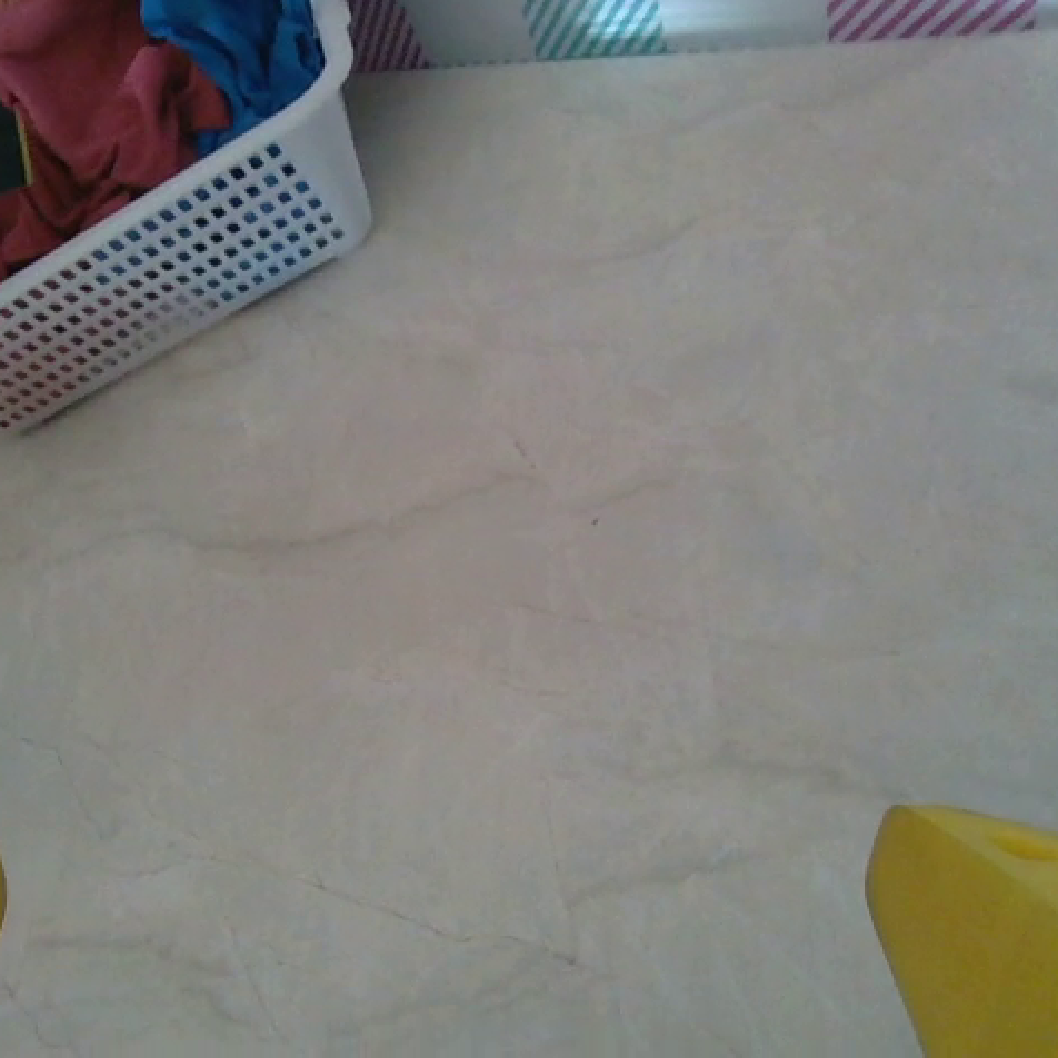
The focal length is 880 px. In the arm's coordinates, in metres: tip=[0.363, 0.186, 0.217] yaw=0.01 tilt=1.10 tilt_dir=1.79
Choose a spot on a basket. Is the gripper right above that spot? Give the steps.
Basket: at (267, 207)
Going straight down, the gripper lands at: (713, 1020)
Gap right in the image ≈ -0.141 m
Gap up in the image ≈ 0.361 m
Image right, in the arm's axes = (cos(yaw), sin(yaw)) = (cos(0.01), sin(0.01)) = (1.000, 0.010)
Image up, in the arm's axes = (-sin(yaw), cos(yaw)) = (-0.010, 1.000)
Move = gap right * image right + gap up * image up = -0.141 * (1.000, 0.010) + 0.361 * (-0.010, 1.000) = (-0.145, 0.360) m
New position = tip + move = (0.363, 0.186) + (-0.145, 0.360) = (0.218, 0.546) m
Distance to move = sqrt((-0.145)^2 + 0.360^2) = 0.388 m
Lined up (within 0.02 m)? 0.388 >= 0.02, so no
